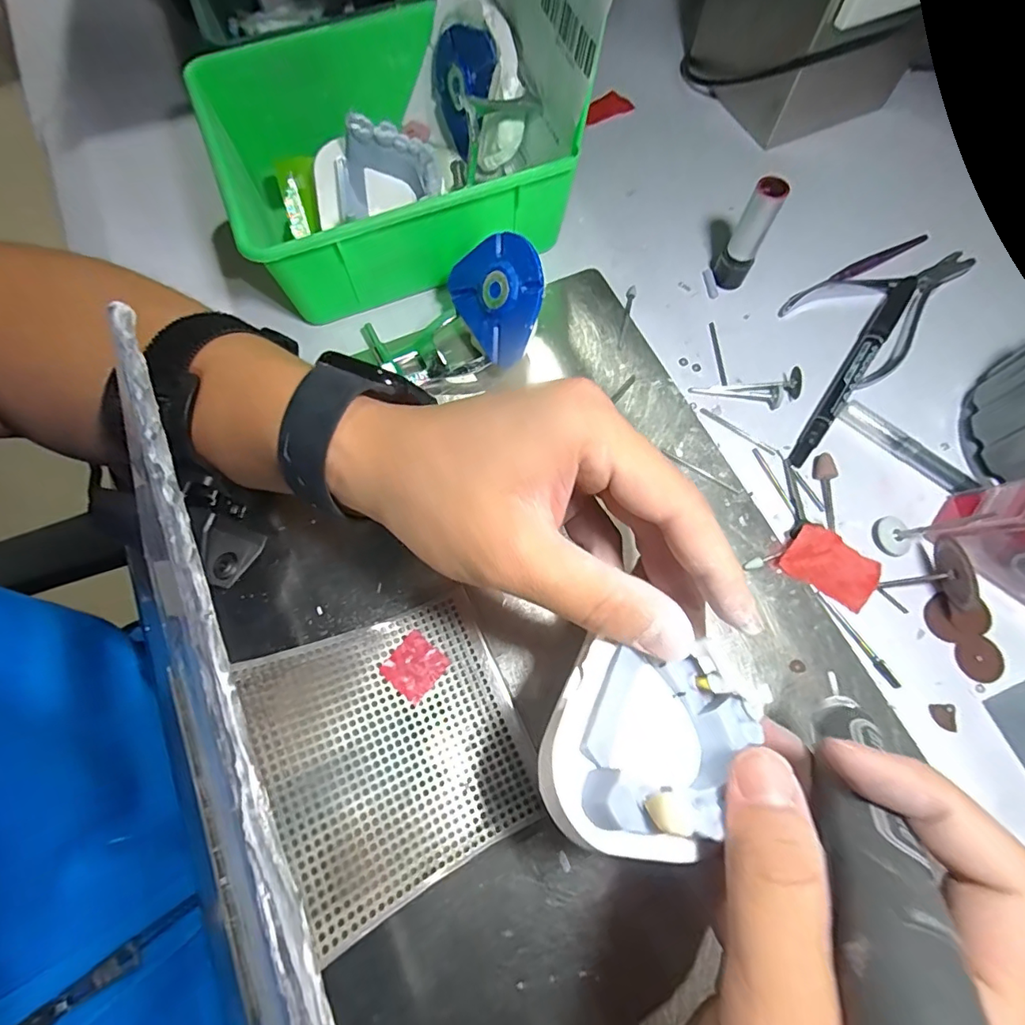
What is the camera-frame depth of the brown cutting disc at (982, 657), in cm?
23.3
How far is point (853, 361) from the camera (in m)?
0.27
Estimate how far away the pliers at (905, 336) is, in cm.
29.3
